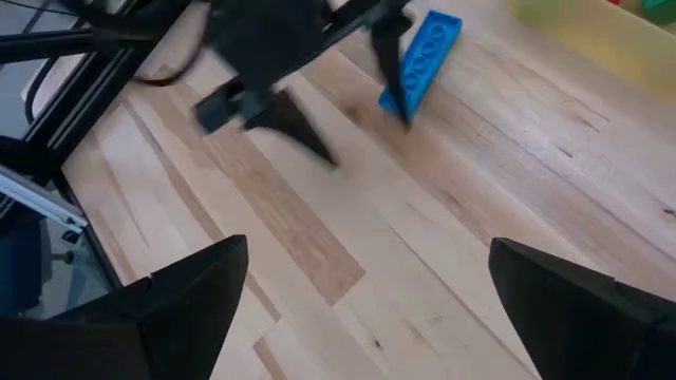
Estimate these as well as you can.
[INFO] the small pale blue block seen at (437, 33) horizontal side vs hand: right
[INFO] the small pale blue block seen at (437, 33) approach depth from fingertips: 0.230 m
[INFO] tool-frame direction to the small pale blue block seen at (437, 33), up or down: up
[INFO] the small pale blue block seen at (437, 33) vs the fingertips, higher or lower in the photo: higher
